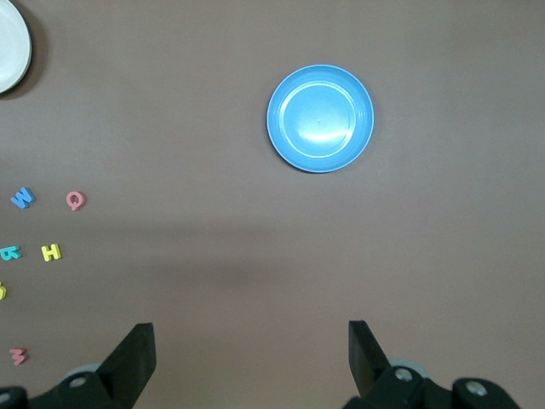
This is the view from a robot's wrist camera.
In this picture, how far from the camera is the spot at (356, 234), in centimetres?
about 64.5 cm

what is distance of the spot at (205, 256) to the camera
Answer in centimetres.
about 66.0 cm

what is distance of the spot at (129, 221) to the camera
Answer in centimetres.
about 66.0 cm

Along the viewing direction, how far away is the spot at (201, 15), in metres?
about 0.623 m

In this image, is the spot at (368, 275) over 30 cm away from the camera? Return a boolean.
true

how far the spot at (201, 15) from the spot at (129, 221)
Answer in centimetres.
about 42.4 cm

